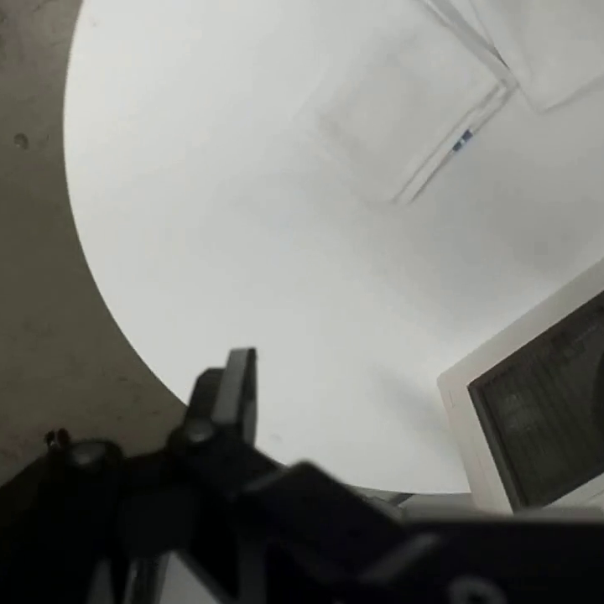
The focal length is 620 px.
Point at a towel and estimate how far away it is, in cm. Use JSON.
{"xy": [401, 107], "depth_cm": 64.1}
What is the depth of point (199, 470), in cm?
10.5
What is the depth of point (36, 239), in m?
1.756
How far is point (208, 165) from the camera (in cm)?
67.8
